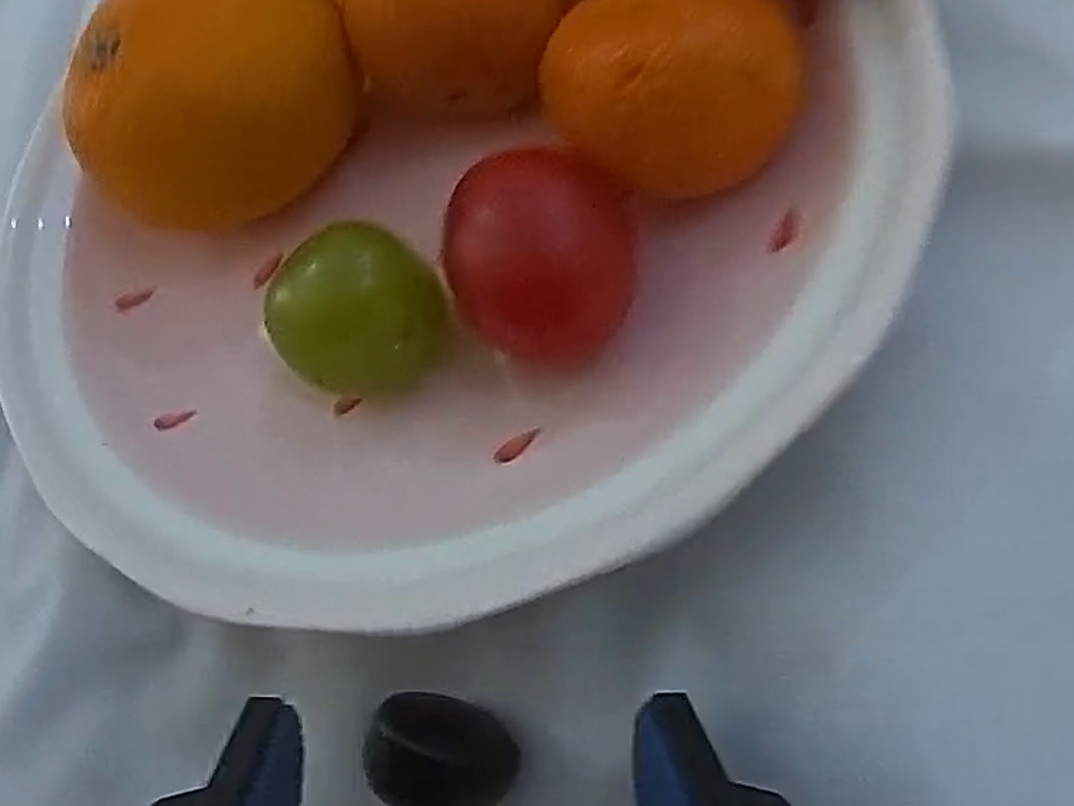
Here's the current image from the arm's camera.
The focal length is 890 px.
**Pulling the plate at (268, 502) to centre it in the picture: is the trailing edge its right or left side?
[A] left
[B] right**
[A] left

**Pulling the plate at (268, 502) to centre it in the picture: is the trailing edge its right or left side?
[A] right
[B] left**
[B] left

